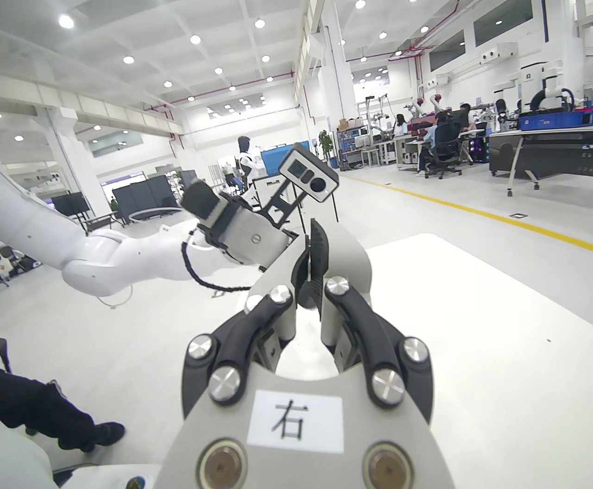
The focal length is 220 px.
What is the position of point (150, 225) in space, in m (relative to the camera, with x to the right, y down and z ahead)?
(-3.937, -0.192, 6.111)

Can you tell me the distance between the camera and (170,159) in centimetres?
675.7

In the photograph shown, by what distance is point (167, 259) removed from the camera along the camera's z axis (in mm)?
395

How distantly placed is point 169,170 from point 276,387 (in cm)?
772.2

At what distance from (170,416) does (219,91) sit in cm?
757.6

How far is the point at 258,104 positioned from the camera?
22.112 ft

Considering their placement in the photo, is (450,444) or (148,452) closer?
(450,444)

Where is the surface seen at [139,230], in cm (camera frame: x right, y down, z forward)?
(-401.1, -3.4, 575.0)

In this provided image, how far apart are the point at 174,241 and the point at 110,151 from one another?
7.862 metres

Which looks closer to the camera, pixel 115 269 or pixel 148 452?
pixel 115 269

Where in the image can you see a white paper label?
(297, 420)

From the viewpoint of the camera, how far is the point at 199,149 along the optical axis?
697.6cm

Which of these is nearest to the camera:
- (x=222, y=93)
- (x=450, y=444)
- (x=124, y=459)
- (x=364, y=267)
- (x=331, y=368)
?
(x=364, y=267)

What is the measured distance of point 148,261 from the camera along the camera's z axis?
402 mm

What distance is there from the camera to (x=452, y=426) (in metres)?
0.233

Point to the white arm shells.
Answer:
[124, 260]

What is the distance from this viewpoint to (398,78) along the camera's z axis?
6.514 meters

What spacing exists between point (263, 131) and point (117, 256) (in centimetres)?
719.6

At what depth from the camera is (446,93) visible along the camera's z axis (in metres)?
6.028
